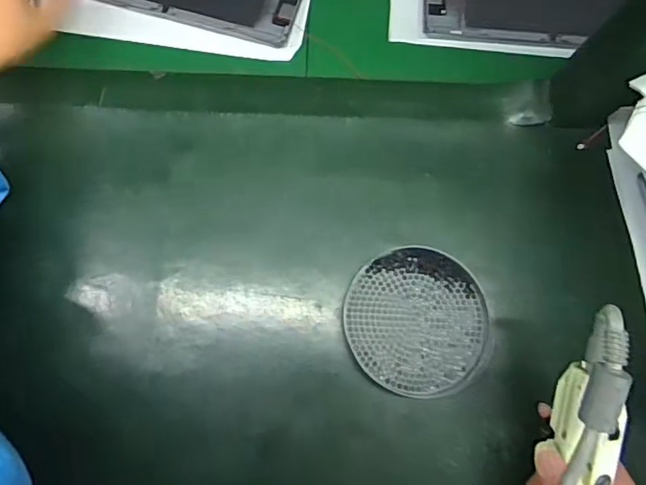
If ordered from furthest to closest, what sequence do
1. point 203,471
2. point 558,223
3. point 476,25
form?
point 476,25 > point 558,223 > point 203,471

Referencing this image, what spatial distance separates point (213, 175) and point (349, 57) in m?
0.173

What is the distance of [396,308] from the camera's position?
0.425 m

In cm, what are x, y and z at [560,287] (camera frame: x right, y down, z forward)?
(19.5, 3.5, 43.6)

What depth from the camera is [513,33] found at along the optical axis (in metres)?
0.495

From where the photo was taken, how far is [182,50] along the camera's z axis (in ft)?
1.512

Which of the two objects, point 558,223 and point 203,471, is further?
point 558,223

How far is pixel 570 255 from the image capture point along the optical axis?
442 mm

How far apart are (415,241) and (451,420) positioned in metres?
0.142

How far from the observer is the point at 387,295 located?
0.426 m

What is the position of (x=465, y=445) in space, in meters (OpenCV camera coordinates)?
(0.107, 0.152, 0.412)

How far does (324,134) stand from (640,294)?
296mm

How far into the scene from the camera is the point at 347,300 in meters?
0.424

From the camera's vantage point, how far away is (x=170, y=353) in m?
0.413

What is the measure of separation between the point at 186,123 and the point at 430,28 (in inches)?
10.05

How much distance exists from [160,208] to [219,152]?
0.071m

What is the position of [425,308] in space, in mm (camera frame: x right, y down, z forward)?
(82, 52, 425)

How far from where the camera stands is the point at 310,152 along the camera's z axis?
455mm

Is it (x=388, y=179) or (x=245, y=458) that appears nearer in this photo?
(x=245, y=458)

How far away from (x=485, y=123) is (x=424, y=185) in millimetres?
82

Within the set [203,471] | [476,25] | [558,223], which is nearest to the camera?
[203,471]

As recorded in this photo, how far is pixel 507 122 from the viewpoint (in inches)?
18.07
